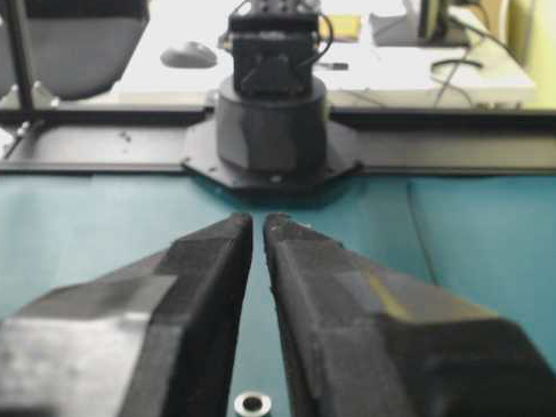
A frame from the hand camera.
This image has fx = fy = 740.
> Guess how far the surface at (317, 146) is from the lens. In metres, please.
0.690 metres
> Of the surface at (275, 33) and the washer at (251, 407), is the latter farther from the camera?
no
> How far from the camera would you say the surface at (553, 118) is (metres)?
0.829 metres
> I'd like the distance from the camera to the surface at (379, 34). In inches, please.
48.7 inches
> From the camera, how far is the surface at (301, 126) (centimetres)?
66.2 centimetres
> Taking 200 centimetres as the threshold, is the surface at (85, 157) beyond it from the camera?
no
